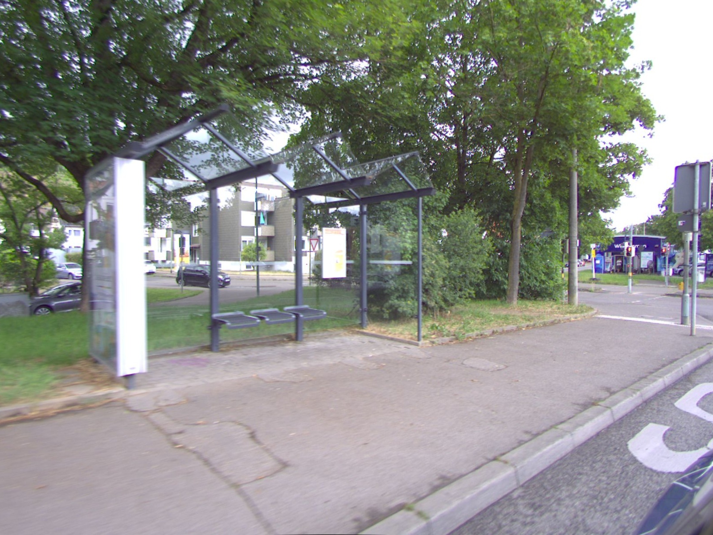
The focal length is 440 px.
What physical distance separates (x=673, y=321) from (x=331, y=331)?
9.26 meters

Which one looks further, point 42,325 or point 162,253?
point 162,253

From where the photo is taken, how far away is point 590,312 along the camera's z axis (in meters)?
12.4

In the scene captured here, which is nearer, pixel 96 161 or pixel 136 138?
pixel 136 138

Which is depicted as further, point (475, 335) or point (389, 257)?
point (389, 257)

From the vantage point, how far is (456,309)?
10883 mm

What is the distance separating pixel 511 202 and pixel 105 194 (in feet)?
40.6

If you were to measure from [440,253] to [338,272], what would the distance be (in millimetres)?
2294

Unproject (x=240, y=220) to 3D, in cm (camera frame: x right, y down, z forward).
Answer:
(-1308, -513, 4908)

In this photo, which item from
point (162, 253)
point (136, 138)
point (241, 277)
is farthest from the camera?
point (162, 253)

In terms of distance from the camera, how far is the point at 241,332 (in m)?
7.12

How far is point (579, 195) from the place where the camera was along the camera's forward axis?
60.9 feet

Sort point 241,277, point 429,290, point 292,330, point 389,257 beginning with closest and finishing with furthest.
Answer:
point 292,330
point 389,257
point 429,290
point 241,277

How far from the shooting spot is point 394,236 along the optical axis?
28.5ft

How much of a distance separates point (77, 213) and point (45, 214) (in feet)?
42.1

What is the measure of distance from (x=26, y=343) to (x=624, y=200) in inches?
746

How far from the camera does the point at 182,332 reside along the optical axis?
21.5 feet

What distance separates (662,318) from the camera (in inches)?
490

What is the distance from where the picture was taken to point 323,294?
64.8 feet

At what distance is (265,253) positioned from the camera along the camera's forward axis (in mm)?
46468

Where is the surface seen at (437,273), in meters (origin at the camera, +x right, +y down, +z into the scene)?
(1.59, 0.11, 8.86)

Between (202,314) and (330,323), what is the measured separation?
3933mm

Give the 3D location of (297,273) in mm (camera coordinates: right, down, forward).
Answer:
(-968, 94, 7164)
